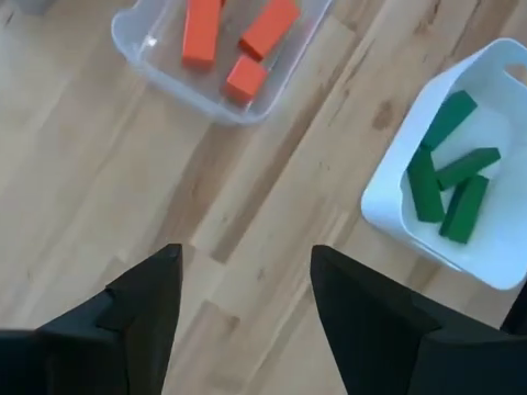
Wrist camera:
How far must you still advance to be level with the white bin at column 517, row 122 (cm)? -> 28.9 cm or so.
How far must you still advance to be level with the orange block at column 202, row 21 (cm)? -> 25.6 cm or so.
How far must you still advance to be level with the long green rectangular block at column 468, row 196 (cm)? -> 25.6 cm or so.
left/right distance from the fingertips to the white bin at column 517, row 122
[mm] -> That's 308 mm to the right.
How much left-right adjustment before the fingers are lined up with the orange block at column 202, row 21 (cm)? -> My estimate is 2.8 cm to the left.
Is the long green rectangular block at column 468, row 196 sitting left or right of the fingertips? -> Right!
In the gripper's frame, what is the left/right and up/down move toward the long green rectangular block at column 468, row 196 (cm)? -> You'd move 25.0 cm to the right and 6.8 cm down.
